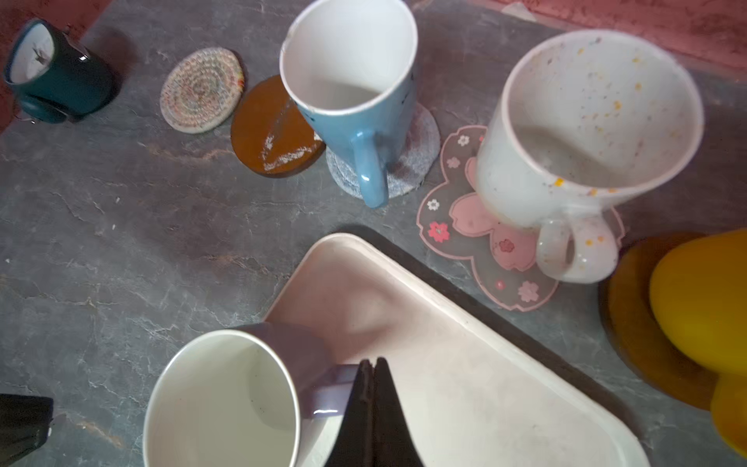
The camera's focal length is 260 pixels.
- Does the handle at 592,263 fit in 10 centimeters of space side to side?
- yes
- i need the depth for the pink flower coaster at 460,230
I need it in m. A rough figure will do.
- 0.22 meters.
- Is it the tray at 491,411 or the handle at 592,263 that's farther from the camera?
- The more distant is the tray.
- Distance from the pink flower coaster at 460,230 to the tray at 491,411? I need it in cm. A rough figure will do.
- They're about 13 centimeters apart.
